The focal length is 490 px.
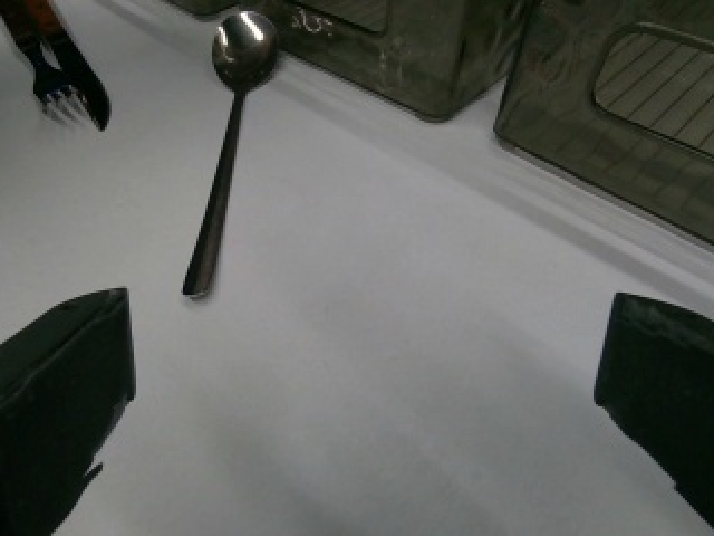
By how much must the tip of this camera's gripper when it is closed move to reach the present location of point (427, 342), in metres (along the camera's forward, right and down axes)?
(0.044, 0.023, 0.017)

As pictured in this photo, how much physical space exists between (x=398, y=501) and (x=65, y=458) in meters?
0.088

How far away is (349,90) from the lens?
0.816 ft

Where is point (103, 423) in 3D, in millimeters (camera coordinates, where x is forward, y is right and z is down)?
(72, -39, 24)

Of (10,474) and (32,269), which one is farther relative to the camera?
(32,269)

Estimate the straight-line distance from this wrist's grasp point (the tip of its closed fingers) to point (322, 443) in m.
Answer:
0.049

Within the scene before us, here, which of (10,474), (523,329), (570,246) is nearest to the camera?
(10,474)

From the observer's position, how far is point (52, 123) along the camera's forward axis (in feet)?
0.769

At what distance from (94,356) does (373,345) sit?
0.098 metres

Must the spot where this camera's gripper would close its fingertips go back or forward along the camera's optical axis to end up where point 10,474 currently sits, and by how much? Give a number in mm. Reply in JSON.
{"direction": "back", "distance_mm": 60}

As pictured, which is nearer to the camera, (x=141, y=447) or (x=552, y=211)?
(x=141, y=447)

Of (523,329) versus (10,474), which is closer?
(10,474)

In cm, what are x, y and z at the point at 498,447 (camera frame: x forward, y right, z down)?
(13.6, 3.8, 4.9)

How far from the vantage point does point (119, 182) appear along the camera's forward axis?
206 mm

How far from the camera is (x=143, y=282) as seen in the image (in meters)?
0.171

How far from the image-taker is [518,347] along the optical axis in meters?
0.156

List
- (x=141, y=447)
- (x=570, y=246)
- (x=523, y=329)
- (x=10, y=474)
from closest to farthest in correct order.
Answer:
(x=10, y=474) → (x=141, y=447) → (x=523, y=329) → (x=570, y=246)

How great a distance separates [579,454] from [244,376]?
0.318 ft

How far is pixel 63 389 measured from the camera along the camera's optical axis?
0.063m

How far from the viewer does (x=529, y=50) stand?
7.41 inches

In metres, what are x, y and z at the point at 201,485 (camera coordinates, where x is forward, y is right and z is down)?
(0.128, -0.042, 0.059)

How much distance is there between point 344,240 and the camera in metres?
0.185

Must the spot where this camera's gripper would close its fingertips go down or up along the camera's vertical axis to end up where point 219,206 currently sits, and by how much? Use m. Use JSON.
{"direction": "up", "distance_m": 0.032}

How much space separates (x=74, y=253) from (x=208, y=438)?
0.097m

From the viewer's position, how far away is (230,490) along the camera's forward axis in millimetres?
127

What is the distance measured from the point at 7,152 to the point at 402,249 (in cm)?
19.6
